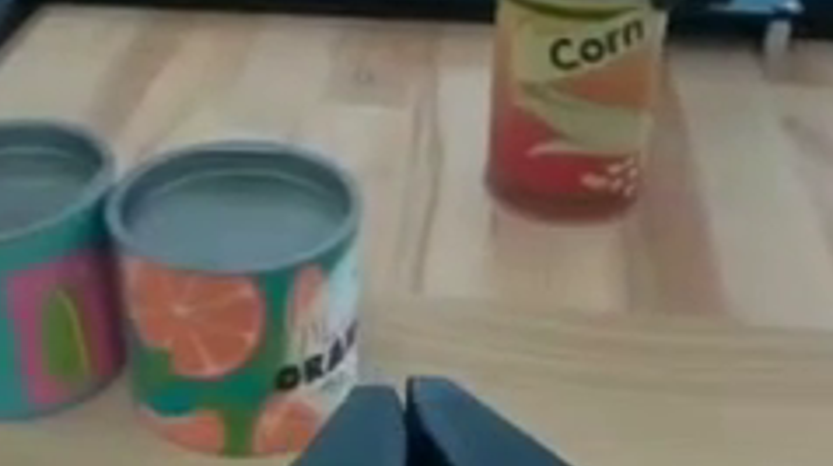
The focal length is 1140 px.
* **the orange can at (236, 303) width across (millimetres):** 57
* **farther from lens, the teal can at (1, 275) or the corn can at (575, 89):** corn can
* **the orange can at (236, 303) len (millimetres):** 84
